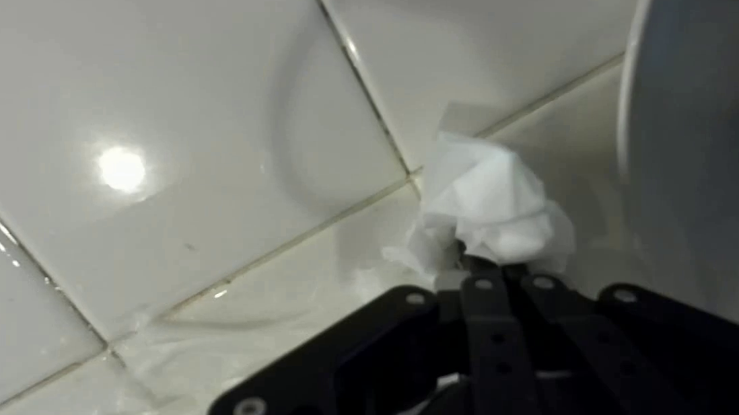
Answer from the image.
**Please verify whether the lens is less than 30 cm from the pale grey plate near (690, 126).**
Yes.

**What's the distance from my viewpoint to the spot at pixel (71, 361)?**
Roughly 16.5 cm.

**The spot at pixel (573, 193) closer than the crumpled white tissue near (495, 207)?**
No.

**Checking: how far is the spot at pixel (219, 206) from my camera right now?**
15.7 cm or so.

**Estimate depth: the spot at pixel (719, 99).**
16.1 cm from the camera.

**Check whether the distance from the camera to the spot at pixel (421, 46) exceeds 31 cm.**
No.

